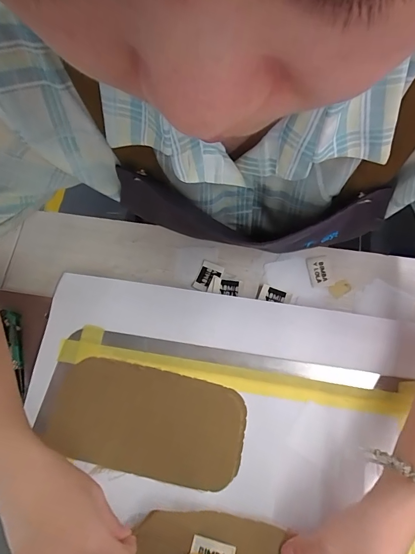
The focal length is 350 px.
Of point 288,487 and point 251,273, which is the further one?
point 251,273

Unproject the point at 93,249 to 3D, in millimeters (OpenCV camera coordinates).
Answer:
(-145, -34, 440)

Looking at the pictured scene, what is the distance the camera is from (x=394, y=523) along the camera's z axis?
26.3 centimetres

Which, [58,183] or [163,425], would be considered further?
[163,425]

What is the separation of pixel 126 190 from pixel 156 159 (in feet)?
0.139

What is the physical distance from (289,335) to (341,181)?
19.1cm

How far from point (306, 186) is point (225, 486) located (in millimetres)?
291

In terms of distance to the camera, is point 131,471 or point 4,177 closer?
point 4,177

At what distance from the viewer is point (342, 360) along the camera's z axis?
0.387 metres

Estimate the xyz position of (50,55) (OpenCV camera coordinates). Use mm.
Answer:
(-95, -133, 209)

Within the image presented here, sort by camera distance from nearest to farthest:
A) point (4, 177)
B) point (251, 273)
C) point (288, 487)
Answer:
point (4, 177) → point (288, 487) → point (251, 273)

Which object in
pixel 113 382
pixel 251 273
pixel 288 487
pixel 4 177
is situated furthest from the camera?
pixel 251 273

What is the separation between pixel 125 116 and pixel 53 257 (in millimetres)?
259

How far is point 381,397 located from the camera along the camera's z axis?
1.178 ft

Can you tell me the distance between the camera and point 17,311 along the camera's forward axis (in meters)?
0.413

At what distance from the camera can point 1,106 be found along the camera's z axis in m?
0.220

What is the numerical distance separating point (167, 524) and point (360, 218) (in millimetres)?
329

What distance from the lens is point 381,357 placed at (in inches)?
14.88

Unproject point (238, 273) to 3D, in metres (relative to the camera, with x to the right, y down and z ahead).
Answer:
(0.037, -0.004, 0.424)

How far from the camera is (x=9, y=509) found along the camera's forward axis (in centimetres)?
25.9

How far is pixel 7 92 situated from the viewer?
8.48 inches

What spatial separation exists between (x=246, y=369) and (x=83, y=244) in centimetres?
25.4

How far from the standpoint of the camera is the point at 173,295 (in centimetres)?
41.9
